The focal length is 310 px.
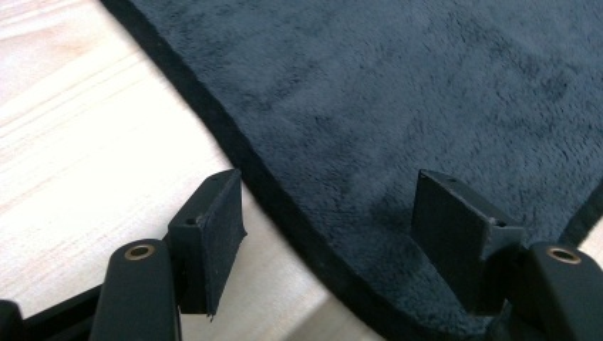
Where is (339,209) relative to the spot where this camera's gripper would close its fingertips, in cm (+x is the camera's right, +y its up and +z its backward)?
(0.4, -0.8, -0.4)

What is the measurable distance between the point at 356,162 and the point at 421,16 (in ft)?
0.318

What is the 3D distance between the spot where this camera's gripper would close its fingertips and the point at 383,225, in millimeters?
25

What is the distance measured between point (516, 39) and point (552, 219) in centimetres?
10.1

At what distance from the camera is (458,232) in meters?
0.076

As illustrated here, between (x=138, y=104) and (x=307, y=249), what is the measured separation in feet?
0.289

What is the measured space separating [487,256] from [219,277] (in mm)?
61

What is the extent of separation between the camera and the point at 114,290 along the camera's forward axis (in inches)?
2.08

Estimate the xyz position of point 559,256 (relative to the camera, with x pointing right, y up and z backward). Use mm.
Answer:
(53, -18, -63)

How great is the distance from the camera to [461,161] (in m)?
0.131

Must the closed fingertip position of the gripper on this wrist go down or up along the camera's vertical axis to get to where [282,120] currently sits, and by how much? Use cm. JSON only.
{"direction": "up", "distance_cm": 2.7}

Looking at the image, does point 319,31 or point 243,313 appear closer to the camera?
point 243,313

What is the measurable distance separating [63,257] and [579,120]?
22.3cm

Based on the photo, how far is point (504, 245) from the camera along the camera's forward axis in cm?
6.7

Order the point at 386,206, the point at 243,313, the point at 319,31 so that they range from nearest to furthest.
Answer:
the point at 243,313 → the point at 386,206 → the point at 319,31

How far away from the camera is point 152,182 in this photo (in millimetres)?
112

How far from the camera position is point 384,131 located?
133 mm

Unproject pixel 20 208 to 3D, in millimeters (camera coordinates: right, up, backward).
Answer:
(-94, -13, -102)

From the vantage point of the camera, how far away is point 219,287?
7.3 centimetres

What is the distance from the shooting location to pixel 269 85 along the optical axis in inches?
5.29

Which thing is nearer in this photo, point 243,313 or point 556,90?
point 243,313

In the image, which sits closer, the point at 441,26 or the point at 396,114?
the point at 396,114

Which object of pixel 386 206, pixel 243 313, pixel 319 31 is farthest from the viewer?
pixel 319 31

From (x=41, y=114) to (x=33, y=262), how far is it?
0.056 meters

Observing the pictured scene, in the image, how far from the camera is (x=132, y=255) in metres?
0.064

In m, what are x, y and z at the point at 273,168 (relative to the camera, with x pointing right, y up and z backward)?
(-0.010, 0.001, -0.120)

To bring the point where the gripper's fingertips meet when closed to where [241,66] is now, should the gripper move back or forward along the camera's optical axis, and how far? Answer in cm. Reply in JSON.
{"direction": "forward", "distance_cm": 2.4}
